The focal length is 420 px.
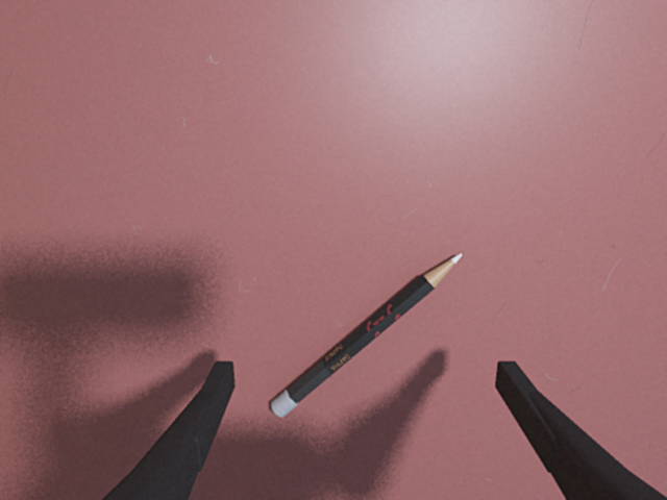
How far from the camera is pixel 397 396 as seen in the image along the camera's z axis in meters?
0.182

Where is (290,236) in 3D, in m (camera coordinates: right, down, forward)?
(-0.017, -0.005, 0.161)

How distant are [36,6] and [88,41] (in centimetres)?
1.8

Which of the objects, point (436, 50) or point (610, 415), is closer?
point (436, 50)

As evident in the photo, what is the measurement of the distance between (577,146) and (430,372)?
106 millimetres

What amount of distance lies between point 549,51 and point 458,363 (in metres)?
0.124

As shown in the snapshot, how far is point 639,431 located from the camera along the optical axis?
19.3 centimetres

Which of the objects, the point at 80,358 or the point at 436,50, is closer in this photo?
the point at 436,50

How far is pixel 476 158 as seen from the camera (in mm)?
157

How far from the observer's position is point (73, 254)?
0.159 metres

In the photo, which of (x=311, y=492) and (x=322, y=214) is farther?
(x=311, y=492)

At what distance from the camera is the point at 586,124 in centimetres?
15.5

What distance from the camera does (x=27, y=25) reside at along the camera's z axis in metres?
0.138

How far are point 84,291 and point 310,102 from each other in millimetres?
112

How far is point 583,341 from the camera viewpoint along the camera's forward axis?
0.588ft

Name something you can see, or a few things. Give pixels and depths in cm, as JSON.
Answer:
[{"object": "pencil", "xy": [361, 339], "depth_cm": 16.6}]

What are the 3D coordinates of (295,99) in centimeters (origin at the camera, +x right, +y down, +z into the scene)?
(-1.3, -5.3, 14.8)

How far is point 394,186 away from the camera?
0.158 meters
